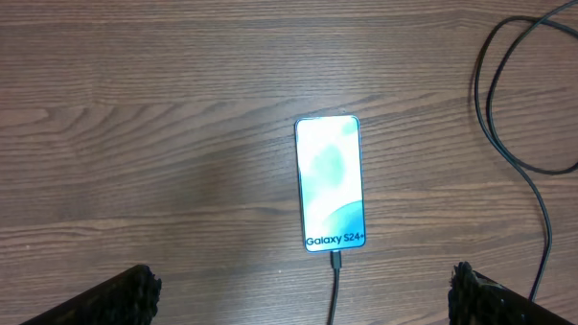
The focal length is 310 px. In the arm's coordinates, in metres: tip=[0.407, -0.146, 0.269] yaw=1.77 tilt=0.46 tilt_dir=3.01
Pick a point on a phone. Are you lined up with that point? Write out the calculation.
Phone: at (329, 156)
Spot straight below the gripper: (268, 196)
Error right in the image ≈ 0.070 m
Error up in the image ≈ 0.047 m
Image right, in the arm's axes = (cos(yaw), sin(yaw)) = (cos(1.77), sin(1.77)) = (-0.198, 0.980)
Image up, in the arm's axes = (-sin(yaw), cos(yaw)) = (-0.980, -0.198)
Move = error right × image right + error up × image up = 0.070 × (-0.198, 0.980) + 0.047 × (-0.980, -0.198) = (-0.060, 0.059) m
Target = tip + move = (0.407, -0.146) + (-0.060, 0.059) = (0.347, -0.087) m
Distance to move = √((-0.060)² + 0.059²) = 0.084 m
Lined up (within 0.02 m)? 0.084 ≥ 0.02, so no
